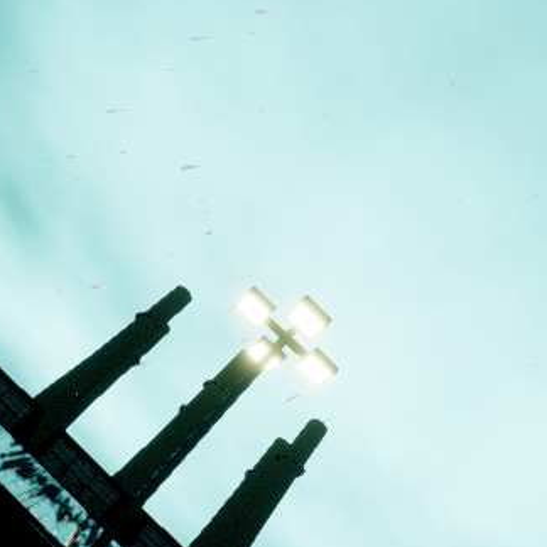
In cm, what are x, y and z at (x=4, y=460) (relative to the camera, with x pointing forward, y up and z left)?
(1739, -653, 943)

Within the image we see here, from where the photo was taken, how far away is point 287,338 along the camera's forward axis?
11.1 meters

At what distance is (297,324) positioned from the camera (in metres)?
10.6

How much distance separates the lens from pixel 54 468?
24094mm

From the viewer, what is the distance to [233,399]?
974cm

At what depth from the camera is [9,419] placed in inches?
957

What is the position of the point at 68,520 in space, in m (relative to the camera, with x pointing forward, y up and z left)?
(17.55, -8.77, 7.29)

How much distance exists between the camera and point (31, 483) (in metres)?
17.7

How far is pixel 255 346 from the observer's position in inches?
462

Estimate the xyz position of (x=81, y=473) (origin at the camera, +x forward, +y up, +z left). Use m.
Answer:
(24.54, -9.79, 9.39)

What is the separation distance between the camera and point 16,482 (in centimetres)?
1637

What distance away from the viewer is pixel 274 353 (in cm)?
1072
